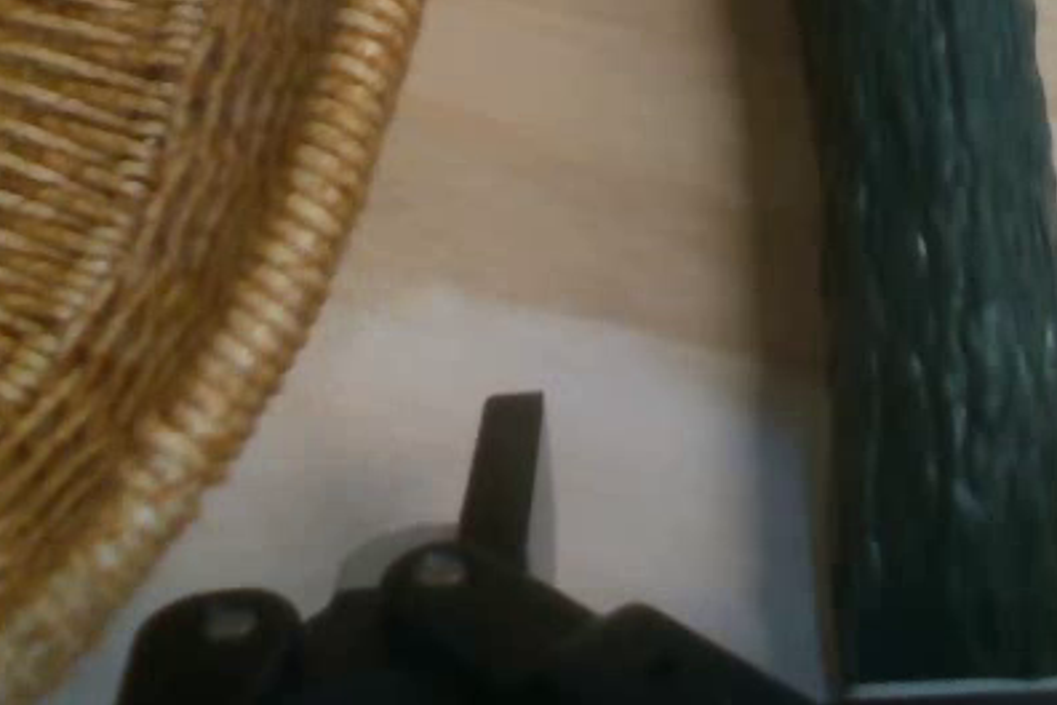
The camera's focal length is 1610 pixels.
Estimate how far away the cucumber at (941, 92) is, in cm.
22.0
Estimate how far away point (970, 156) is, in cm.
21.9
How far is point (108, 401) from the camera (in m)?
0.237
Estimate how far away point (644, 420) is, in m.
0.244
